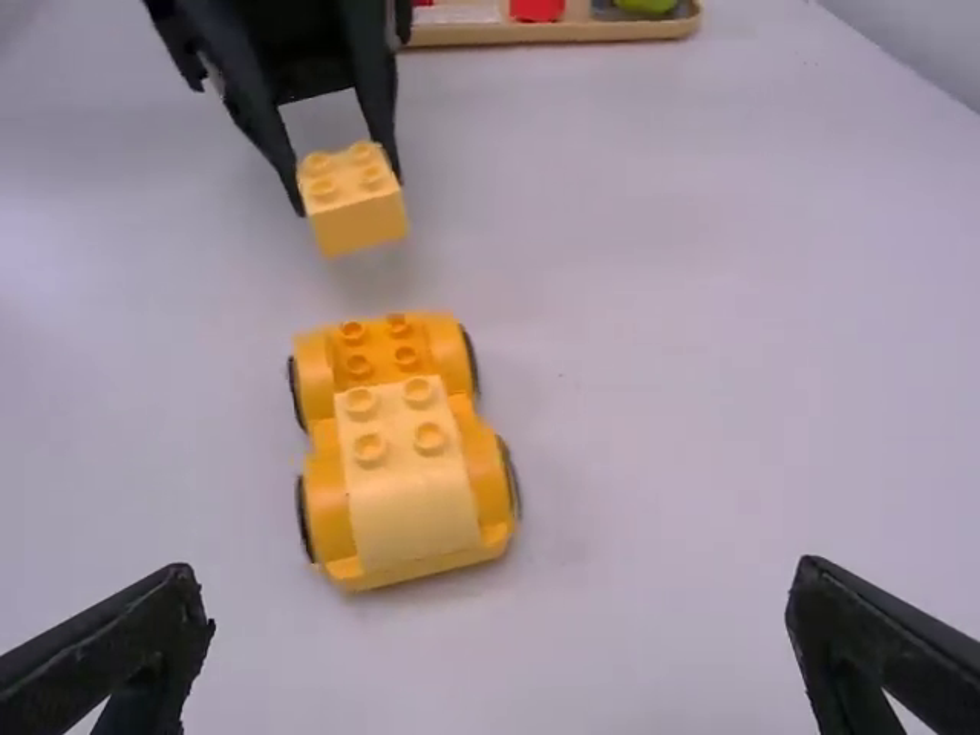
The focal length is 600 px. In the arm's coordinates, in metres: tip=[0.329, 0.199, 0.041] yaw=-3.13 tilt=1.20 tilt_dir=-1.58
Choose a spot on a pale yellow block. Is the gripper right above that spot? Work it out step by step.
Pale yellow block: at (409, 493)
Spot straight below the gripper: (483, 720)
Gap right in the picture ≈ -0.020 m
Gap up in the picture ≈ 0.043 m
Picture right, in the arm's axes = (cos(yaw), sin(yaw)) = (cos(-3.13), sin(-3.13)) = (-1.000, -0.012)
Picture up, in the arm's axes = (-sin(yaw), cos(yaw)) = (0.012, -1.000)
Move = gap right · picture right + gap up · picture up = -0.020 · (-1.000, -0.012) + 0.043 · (0.012, -1.000) = (0.021, -0.043) m
Target = tip + move = (0.329, 0.199) + (0.021, -0.043) = (0.350, 0.156) m
Distance to move = √(0.021² + (-0.043)²) = 0.048 m
Lined up (within 0.02 m)? 0.048 ≥ 0.02, so no
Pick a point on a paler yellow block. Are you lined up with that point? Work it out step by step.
Paler yellow block: at (348, 187)
Spot straight below the gripper: (483, 720)
Gap right in the picture ≈ -0.048 m
Gap up in the picture ≈ 0.145 m
Picture right, in the arm's axes = (cos(yaw), sin(yaw)) = (cos(-3.13), sin(-3.13)) = (-1.000, -0.012)
Picture up, in the arm's axes = (-sin(yaw), cos(yaw)) = (0.012, -1.000)
Move = gap right · picture right + gap up · picture up = -0.048 · (-1.000, -0.012) + 0.145 · (0.012, -1.000) = (0.050, -0.144) m
Target = tip + move = (0.329, 0.199) + (0.050, -0.144) = (0.379, 0.055) m
Distance to move = √(0.050² + (-0.144)²) = 0.152 m
Lined up (within 0.02 m)? 0.152 ≥ 0.02, so no
